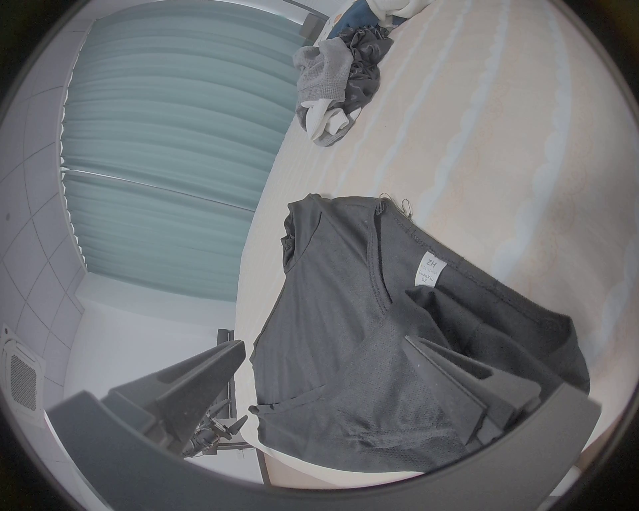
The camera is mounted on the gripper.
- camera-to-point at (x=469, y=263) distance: 0.093 m.
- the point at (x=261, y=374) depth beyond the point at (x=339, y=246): 0.186 m.
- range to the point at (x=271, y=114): 1.081 m.
